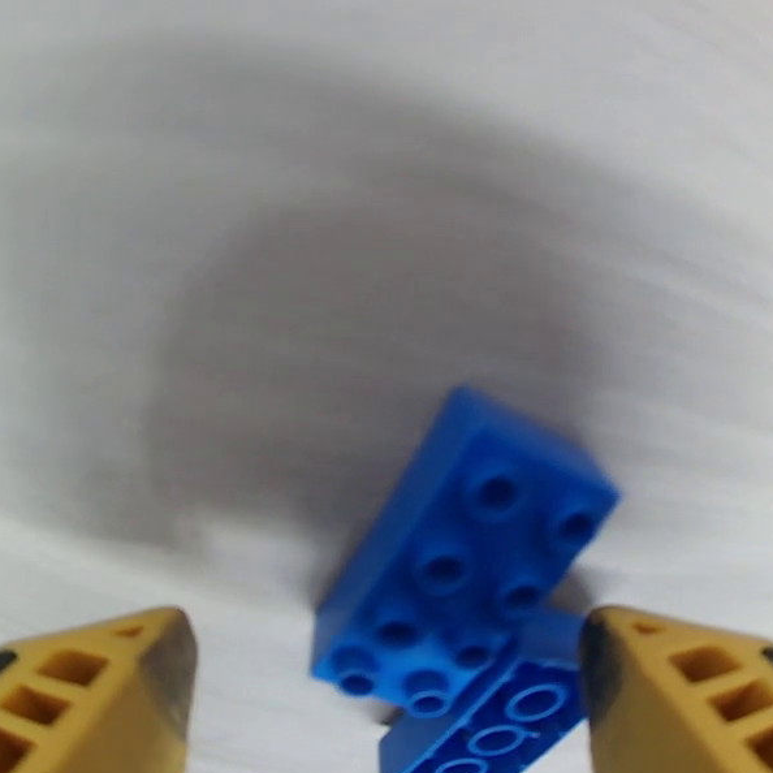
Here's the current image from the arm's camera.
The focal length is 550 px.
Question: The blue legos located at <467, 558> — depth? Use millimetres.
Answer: 84

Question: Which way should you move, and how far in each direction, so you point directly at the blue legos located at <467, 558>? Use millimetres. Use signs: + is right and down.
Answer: [13, -20]

